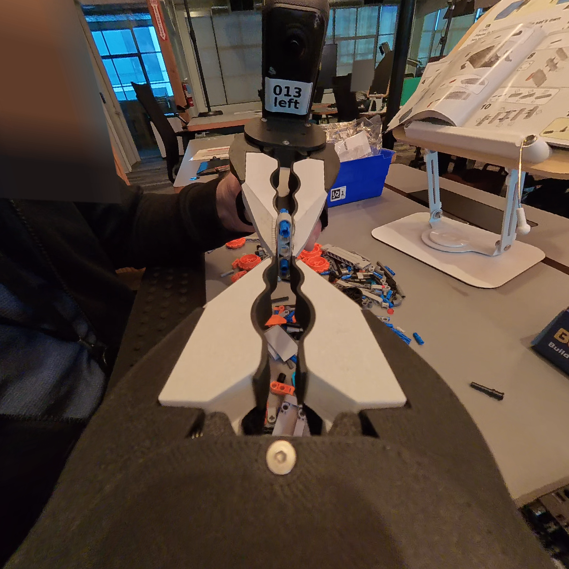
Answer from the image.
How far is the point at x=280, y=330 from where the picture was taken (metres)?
About 0.294m.
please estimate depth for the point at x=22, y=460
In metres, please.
About 0.184m.
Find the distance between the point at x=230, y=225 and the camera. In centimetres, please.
About 34.9cm.
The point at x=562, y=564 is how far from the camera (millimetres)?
About 151mm.
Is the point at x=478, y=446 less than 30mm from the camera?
No.
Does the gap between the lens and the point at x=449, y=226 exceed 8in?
Yes.
